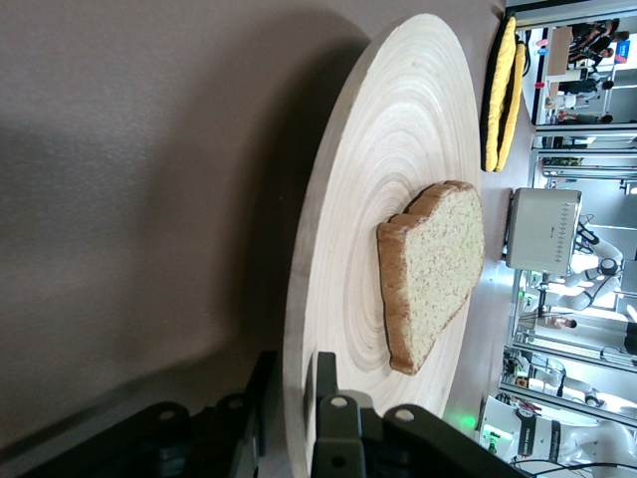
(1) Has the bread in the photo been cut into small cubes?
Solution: No, the bread is a single whole slice.
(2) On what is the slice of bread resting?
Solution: The slice of bread is resting on a round wooden board.
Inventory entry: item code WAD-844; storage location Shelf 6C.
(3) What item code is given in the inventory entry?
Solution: The item code given is WAD-844.
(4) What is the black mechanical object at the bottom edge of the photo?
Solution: A robotic gripper
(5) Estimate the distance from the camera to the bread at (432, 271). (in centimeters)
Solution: Somewhere near 27.2 cm.
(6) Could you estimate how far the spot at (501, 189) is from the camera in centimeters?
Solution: The spot at (501, 189) sits about 91.3 cm away.
